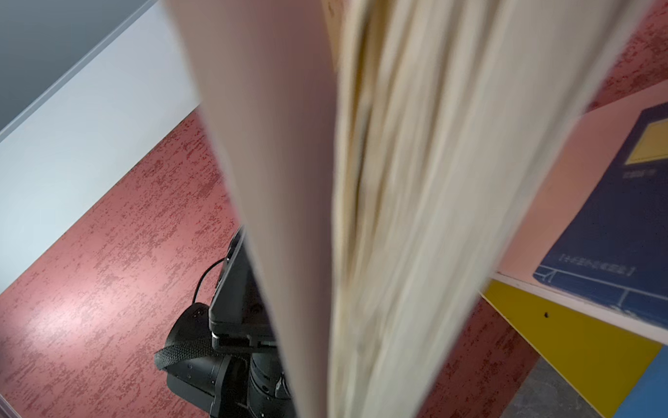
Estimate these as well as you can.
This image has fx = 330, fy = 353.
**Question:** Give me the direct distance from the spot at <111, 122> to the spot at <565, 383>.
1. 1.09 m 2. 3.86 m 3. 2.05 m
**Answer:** 1

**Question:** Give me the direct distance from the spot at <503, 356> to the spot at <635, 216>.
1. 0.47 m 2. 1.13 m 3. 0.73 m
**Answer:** 3

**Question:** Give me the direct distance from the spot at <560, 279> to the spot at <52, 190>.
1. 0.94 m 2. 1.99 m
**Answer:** 1

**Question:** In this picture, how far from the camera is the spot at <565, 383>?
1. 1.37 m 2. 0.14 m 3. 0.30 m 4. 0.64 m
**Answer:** 4

